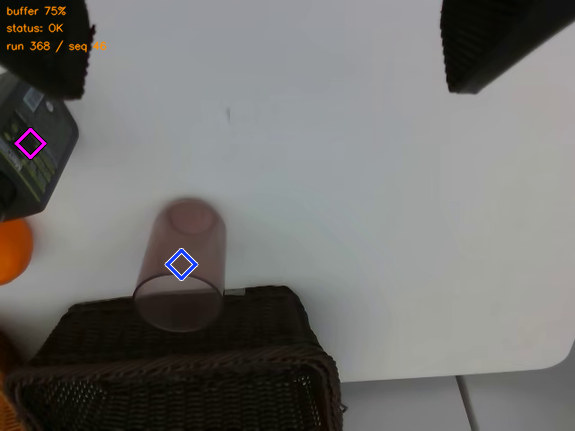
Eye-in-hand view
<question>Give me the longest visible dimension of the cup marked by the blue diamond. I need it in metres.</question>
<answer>0.113</answer>
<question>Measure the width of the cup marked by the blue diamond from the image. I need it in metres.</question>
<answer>0.065</answer>
